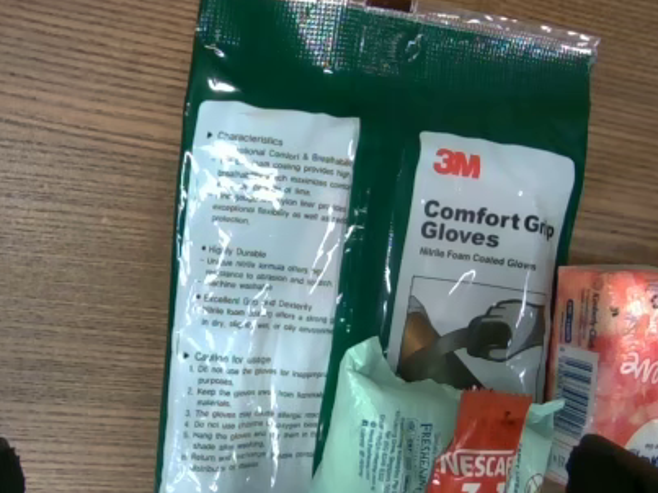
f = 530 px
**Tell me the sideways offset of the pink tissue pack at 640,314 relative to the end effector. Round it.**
Right by 0.11 meters.

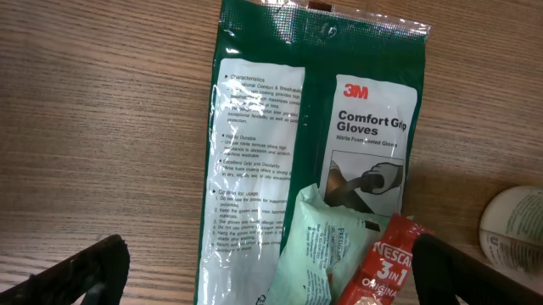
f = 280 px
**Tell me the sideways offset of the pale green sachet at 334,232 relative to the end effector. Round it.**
Right by 0.03 meters.

